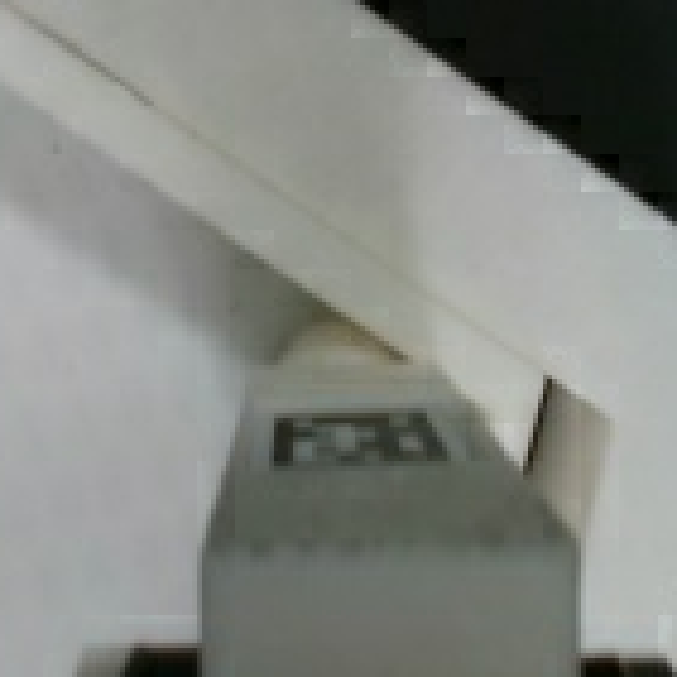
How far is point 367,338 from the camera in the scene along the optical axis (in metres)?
0.126

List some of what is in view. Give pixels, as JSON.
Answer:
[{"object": "leg", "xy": [386, 612]}]

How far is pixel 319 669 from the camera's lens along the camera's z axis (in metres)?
0.062

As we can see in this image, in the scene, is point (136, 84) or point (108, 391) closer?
point (136, 84)

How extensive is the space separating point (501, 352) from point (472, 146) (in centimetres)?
2.0

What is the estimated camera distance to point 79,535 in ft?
0.497

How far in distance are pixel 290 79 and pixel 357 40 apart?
1.1 centimetres

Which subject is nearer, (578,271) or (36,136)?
(578,271)

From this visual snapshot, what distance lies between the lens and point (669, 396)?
0.124 m

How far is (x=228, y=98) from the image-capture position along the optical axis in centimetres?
11.7

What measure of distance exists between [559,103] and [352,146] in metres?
0.052

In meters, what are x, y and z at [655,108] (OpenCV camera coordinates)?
(0.062, -0.026, 0.151)

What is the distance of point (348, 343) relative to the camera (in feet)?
0.409

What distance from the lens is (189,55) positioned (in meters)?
0.116

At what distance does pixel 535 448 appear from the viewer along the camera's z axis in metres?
0.133

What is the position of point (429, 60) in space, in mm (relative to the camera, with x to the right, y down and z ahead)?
(14, -24, 118)

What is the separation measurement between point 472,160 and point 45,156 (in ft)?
0.268
